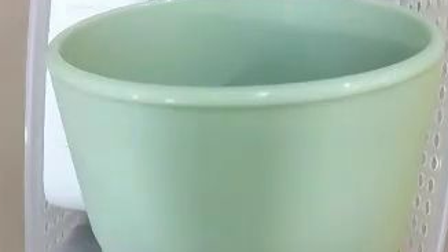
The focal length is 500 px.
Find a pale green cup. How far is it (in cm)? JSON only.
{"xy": [245, 128], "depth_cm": 6.5}
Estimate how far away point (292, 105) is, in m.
0.06
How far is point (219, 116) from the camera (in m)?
0.06
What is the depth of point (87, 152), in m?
0.08
